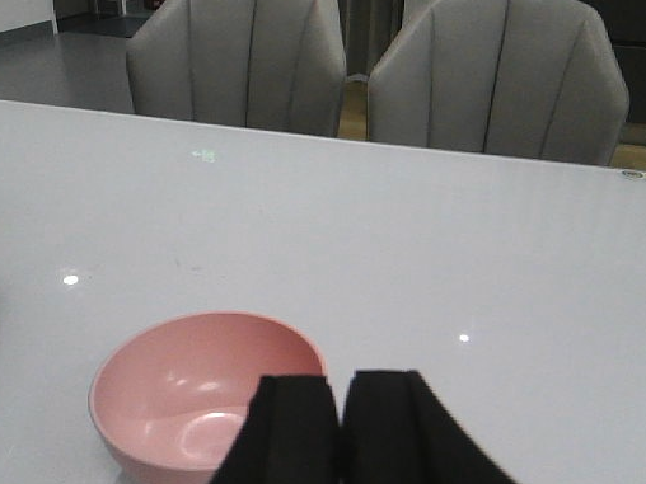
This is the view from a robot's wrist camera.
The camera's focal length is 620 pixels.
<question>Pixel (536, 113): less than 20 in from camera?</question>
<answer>no</answer>
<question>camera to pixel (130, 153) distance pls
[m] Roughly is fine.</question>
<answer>around 0.83 m</answer>
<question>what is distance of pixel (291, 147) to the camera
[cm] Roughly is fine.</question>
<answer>around 86 cm</answer>
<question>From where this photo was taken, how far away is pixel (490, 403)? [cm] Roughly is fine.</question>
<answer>around 44 cm</answer>
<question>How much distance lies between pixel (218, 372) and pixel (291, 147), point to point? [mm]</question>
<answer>around 495 mm</answer>
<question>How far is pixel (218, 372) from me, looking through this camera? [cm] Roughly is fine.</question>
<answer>around 41 cm</answer>
